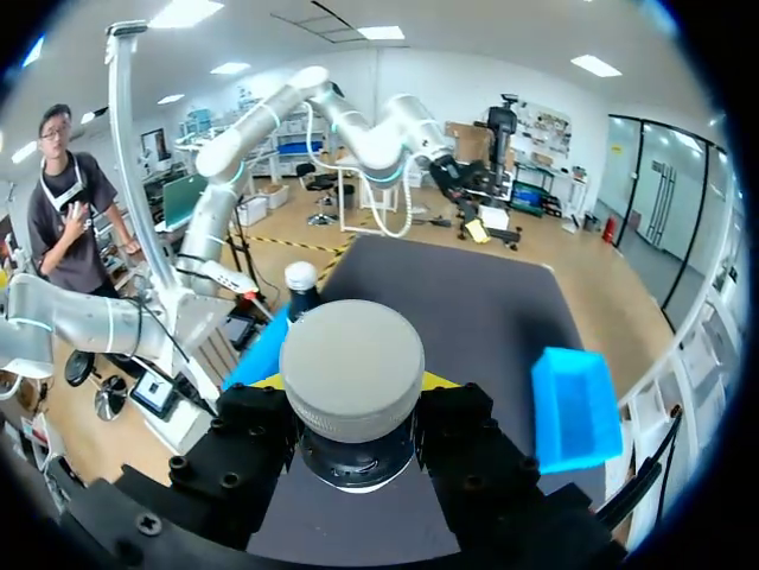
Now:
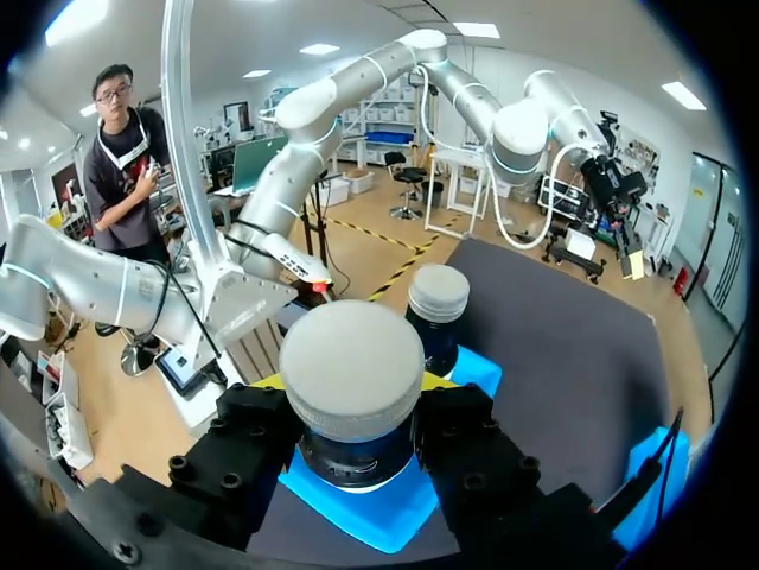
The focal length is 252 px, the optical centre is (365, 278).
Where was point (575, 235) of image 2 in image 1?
[486, 211]
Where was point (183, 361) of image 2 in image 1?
[154, 387]
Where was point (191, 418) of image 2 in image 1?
[173, 438]
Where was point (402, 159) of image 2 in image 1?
[312, 169]
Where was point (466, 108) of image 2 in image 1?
[342, 135]
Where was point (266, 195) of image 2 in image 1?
[198, 231]
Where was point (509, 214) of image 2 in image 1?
[422, 202]
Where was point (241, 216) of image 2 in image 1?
[182, 251]
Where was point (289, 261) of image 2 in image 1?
[224, 279]
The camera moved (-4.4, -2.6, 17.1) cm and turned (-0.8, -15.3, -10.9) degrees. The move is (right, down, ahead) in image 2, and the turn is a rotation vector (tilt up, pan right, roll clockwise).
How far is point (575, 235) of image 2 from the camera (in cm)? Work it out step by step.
Same point in image 1: (486, 211)
Lens distortion: too large to triangulate
Estimated depth ≈ 173.7 cm
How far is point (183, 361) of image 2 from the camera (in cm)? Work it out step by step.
Same point in image 1: (154, 387)
Lens distortion: too large to triangulate
Estimated depth ≈ 72.3 cm
